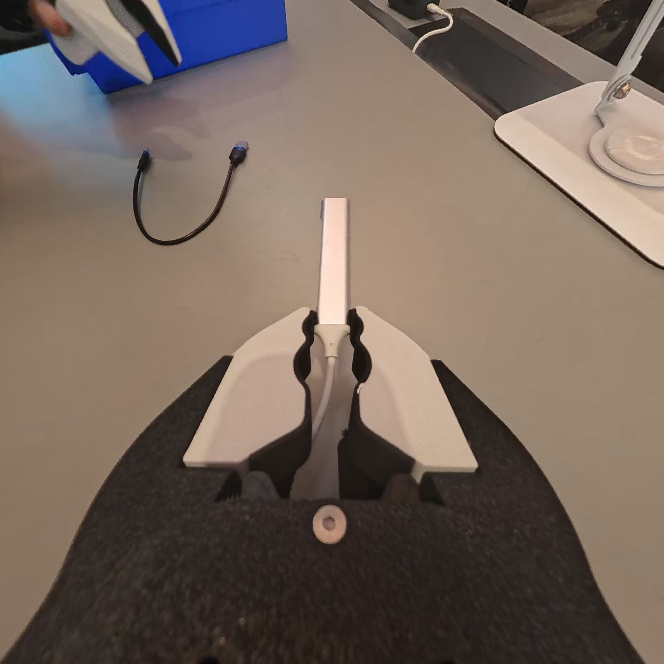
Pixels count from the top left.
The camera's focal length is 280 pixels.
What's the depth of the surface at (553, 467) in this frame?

163mm

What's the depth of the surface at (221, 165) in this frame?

296mm

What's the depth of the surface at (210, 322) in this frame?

218mm

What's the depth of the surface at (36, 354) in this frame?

215mm

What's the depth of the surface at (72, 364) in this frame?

210mm

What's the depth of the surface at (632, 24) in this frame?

1587mm

